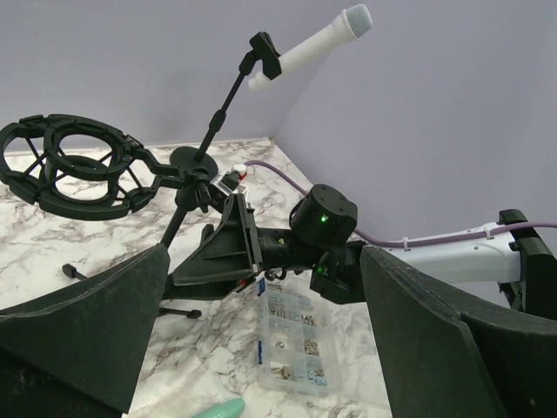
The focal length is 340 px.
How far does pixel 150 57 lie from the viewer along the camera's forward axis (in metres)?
0.58

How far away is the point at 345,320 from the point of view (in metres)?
0.69

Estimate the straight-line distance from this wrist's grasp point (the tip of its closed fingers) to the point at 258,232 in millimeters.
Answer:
257

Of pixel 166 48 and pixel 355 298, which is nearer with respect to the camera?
pixel 355 298

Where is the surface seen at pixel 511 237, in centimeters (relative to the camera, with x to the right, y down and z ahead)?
(26.9, 2.8, 39.5)

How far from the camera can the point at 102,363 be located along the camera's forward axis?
92 millimetres

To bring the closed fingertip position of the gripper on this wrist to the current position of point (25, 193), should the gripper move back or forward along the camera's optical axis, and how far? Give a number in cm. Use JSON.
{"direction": "forward", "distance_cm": 5.2}

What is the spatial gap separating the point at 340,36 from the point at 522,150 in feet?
1.57

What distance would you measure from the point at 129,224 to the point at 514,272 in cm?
55.7

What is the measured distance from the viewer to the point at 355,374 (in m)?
0.61

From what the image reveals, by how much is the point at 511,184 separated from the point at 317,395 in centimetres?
60.9

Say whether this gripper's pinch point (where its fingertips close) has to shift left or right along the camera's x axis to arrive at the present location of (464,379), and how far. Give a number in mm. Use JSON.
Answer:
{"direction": "right", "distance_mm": 43}

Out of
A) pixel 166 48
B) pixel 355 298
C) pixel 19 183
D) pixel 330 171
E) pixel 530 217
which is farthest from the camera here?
pixel 330 171

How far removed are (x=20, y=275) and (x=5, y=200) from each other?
12.9 cm

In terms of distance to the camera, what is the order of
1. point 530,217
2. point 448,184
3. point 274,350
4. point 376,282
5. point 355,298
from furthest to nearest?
point 448,184 → point 530,217 → point 274,350 → point 355,298 → point 376,282

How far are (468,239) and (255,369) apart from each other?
352 mm

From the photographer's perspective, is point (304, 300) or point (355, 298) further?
point (304, 300)

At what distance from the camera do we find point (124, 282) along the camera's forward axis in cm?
10.6

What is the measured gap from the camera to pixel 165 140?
2.530 feet

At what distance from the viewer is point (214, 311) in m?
0.55

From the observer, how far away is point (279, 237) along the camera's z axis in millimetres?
418

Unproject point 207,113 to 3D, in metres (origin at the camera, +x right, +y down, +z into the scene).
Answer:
(-0.171, -0.232, 0.795)

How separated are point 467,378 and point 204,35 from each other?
2.250 ft

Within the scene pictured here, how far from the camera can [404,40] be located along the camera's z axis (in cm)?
81.5

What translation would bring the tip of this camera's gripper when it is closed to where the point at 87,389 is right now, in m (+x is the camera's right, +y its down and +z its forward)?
(-0.043, 0.026, -0.064)

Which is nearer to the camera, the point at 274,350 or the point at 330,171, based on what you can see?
the point at 274,350

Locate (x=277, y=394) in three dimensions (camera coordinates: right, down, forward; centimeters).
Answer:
(-0.5, 27.1, 50.5)
